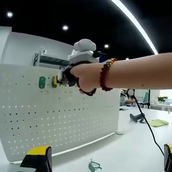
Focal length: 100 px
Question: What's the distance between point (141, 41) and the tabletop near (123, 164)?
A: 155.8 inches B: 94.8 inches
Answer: A: 155.8 inches

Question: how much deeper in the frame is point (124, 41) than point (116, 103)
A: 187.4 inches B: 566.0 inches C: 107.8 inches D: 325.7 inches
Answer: C: 107.8 inches

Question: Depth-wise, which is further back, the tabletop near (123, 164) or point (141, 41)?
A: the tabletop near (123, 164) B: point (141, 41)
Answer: B: point (141, 41)

